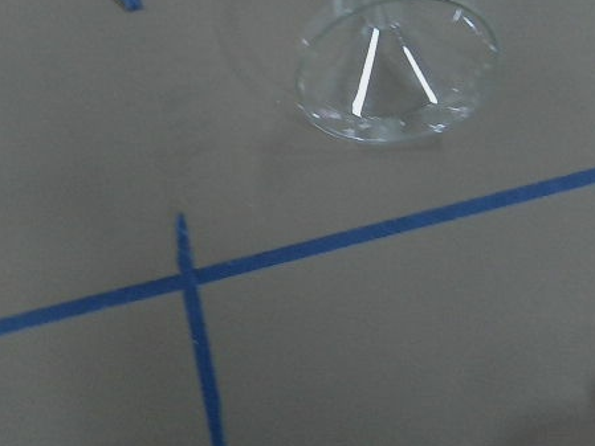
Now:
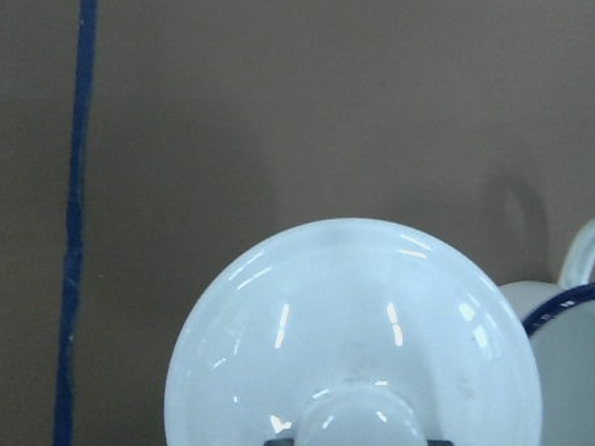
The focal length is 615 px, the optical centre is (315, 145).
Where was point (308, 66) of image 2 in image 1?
[416, 326]
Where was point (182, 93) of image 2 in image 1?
[310, 384]
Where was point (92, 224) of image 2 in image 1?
out of view
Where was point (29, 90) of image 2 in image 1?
[169, 422]
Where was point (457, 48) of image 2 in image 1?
[543, 270]
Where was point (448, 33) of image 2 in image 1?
[531, 259]
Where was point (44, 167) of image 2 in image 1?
out of view
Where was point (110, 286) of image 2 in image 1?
out of view
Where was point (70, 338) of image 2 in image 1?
out of view
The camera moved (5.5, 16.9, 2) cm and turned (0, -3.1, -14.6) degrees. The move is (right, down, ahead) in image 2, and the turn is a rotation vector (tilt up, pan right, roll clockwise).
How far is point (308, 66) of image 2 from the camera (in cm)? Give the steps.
Match in image 1: (416, 326)
Lens distortion: small
Corrected for the turn = (416, 326) rotated by (0, 3.1, 14.6) degrees = (401, 352)
Disparity in y = 352 - 66 = 286 px
Pixels from centre = 352 - 145 = 207 px
Depth = (focal length × move down - pixels from centre × move ahead) / disparity = (615 × 16.9 - 207 × 2) / 286 = (10393.5 - 414) / 286 = 9979.5 / 286 = 34.9 cm
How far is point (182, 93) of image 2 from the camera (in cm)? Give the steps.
Match in image 1: (310, 384)
Lens distortion: small
Corrected for the turn = (310, 384) rotated by (0, 3.1, 14.6) degrees = (283, 379)
Disparity in y = 379 - 93 = 286 px
Pixels from centre = 379 - 145 = 234 px
Depth = (focal length × move down - pixels from centre × move ahead) / disparity = (615 × 16.9 - 234 × 2) / 286 = (10393.5 - 468) / 286 = 9925.5 / 286 = 34.7 cm
